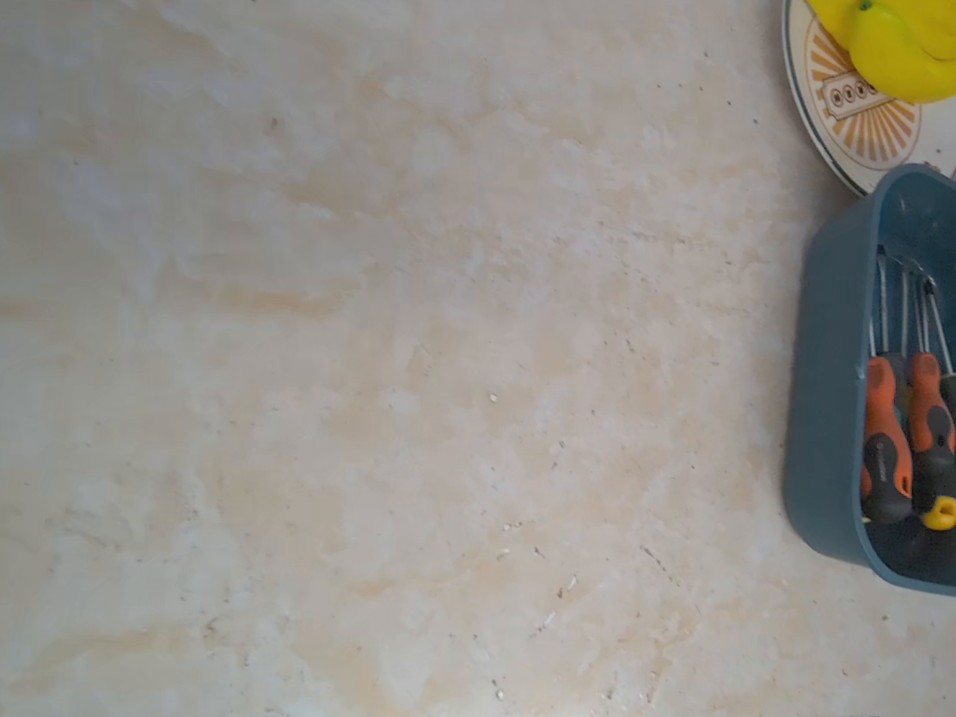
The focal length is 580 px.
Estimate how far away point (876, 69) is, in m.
0.401
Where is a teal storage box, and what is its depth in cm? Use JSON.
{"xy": [931, 223], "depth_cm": 40.8}
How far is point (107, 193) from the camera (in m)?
0.242
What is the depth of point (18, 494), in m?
0.223
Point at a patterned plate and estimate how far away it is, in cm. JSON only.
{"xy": [873, 133], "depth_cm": 43.1}
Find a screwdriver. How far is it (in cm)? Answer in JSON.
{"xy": [937, 488], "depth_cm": 37.1}
